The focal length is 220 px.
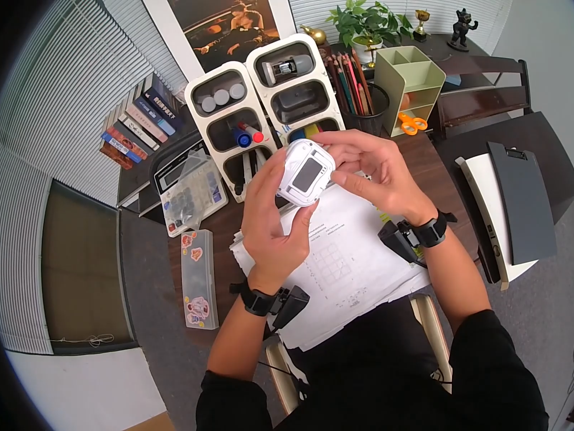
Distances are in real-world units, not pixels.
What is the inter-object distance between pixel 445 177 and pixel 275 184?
1.100ft

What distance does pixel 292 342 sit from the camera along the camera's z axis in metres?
0.318

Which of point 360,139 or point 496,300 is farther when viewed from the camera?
point 496,300

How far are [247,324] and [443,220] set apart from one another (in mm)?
302

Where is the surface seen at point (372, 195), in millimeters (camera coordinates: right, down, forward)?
(87, -21, 213)

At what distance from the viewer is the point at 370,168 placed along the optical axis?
0.264 metres

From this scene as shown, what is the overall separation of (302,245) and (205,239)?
0.222 meters

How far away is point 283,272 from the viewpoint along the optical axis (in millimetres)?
266

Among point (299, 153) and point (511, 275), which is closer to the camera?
point (299, 153)

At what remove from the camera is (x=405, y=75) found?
0.859 ft

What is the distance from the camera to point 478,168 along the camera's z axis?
37.4 centimetres

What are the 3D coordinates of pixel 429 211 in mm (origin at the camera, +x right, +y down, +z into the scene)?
(175, -5, 232)

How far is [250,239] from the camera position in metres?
0.221

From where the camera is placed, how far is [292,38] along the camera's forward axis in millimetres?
237

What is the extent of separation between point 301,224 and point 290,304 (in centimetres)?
12.5

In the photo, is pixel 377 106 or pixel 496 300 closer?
pixel 377 106

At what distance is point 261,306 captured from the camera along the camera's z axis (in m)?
0.279

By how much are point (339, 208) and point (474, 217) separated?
39.4 cm

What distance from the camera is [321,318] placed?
31.9 cm

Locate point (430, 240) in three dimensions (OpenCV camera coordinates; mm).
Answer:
(183, 33, 240)

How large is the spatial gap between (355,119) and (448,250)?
25.5 centimetres

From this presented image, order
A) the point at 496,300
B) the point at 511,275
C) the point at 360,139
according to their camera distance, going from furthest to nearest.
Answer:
the point at 496,300
the point at 511,275
the point at 360,139

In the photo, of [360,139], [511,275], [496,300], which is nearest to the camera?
[360,139]
